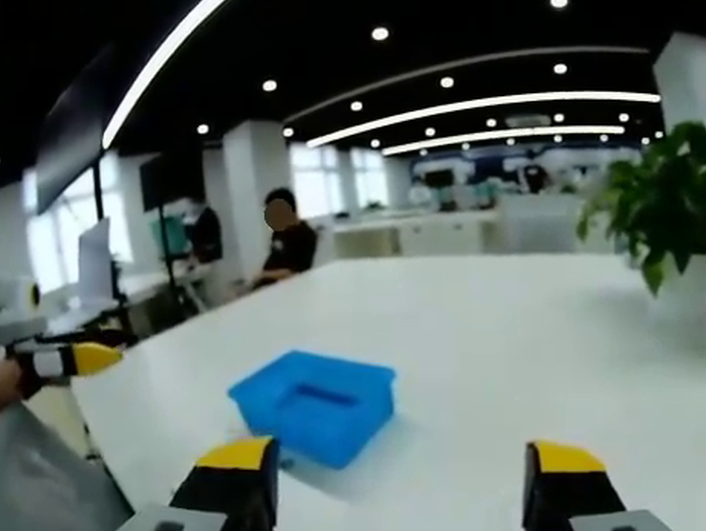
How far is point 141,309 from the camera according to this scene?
2385mm

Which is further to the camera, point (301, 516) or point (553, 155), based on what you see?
point (553, 155)

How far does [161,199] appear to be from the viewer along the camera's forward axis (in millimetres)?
1786

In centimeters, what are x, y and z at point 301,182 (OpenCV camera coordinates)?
(-88.3, -138.7, 530.6)

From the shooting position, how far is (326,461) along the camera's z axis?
0.278 metres

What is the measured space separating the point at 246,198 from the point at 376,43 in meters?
2.378

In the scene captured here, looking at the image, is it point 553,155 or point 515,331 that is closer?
point 515,331

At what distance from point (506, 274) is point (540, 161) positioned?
4.546 metres

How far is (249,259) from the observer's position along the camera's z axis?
4.140 m

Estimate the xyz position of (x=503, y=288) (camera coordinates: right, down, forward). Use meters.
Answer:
(0.356, 0.052, 0.710)

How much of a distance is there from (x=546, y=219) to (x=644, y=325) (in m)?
1.179

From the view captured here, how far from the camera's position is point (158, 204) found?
179.8cm

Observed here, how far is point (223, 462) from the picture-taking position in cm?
8.1

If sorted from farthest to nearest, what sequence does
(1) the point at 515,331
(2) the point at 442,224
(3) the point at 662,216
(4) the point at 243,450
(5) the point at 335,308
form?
(2) the point at 442,224
(5) the point at 335,308
(1) the point at 515,331
(3) the point at 662,216
(4) the point at 243,450

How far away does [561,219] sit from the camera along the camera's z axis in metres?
1.351

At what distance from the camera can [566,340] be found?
41.1 centimetres

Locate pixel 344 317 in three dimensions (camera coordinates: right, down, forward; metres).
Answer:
(-0.019, 0.114, 0.707)

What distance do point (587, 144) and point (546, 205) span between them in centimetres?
380.3

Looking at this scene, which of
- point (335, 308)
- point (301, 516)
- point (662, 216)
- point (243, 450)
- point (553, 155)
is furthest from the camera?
point (553, 155)

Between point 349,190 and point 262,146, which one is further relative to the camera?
point 349,190

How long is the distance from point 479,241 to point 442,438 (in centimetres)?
253.1

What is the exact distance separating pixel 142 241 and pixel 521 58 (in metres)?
5.158

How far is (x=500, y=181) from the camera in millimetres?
4719
